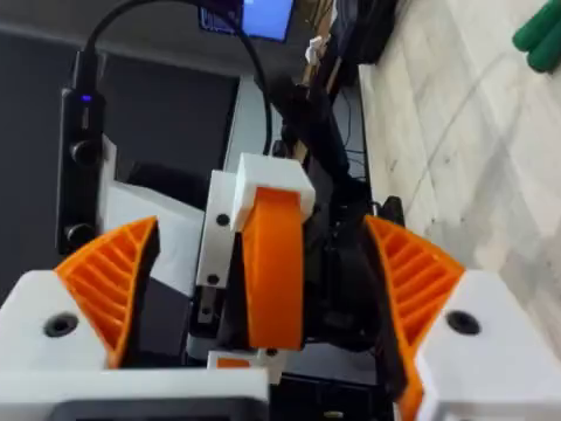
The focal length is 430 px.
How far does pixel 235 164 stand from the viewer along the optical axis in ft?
9.773

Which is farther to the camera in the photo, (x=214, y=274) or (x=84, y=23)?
(x=84, y=23)

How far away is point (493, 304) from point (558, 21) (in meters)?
0.214

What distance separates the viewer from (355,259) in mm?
431

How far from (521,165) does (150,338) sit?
2179 mm

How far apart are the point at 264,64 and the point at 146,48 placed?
921mm

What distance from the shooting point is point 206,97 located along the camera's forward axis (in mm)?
3224

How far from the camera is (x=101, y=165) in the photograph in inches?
11.74

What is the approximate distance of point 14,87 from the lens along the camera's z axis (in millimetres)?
2829

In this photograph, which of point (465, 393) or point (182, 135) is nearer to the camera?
point (465, 393)

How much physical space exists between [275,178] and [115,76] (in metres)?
3.366

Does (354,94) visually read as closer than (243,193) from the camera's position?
No

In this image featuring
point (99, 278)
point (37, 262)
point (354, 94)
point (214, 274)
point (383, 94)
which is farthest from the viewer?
point (37, 262)

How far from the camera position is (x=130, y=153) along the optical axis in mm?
2847

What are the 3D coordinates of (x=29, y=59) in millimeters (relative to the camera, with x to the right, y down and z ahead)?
(-1826, -1106, 2972)

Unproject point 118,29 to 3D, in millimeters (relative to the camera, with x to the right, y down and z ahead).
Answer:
(-1200, -1342, 3070)

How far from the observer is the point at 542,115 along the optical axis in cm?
28.3

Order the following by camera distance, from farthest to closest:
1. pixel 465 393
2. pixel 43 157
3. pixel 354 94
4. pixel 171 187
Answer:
pixel 43 157, pixel 354 94, pixel 171 187, pixel 465 393

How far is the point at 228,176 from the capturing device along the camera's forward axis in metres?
0.244

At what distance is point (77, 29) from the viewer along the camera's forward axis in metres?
3.046

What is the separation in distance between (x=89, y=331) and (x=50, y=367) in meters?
0.013

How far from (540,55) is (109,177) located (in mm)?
291

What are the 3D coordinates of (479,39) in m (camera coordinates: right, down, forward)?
(0.168, -0.145, 0.373)
